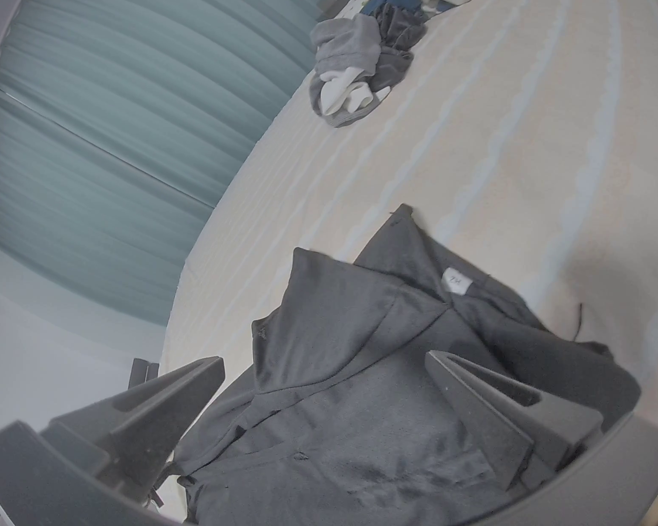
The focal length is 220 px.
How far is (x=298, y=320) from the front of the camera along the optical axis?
22.4 centimetres

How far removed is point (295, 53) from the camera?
104.2 centimetres

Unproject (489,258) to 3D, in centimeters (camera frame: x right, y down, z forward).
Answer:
(10.4, -0.2, 12.4)

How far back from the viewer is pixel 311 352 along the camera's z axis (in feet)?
0.62

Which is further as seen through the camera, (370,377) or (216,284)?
(216,284)

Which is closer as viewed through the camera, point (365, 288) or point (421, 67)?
point (365, 288)

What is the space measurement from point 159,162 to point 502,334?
1.81 metres

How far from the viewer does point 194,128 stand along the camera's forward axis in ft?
3.74

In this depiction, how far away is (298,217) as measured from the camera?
33.5 cm

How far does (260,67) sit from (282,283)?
1.49 meters

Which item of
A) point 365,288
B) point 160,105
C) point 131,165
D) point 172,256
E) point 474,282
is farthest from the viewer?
point 172,256

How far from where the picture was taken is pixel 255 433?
0.20m

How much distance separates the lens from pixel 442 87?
0.664 feet

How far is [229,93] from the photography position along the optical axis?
1082 millimetres

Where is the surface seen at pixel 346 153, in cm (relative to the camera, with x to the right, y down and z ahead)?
(2.7, -16.1, 30.3)

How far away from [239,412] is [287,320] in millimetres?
141

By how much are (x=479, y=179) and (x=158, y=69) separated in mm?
1732

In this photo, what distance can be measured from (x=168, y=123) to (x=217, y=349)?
150.4 centimetres

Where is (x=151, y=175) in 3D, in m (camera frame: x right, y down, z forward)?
(-1.254, -0.600, 1.207)

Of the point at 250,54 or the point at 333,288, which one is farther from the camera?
the point at 250,54

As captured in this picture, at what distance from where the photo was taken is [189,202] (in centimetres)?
143.3

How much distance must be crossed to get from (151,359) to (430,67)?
2766mm

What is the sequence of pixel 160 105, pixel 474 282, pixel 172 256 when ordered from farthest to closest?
pixel 172 256 > pixel 160 105 > pixel 474 282
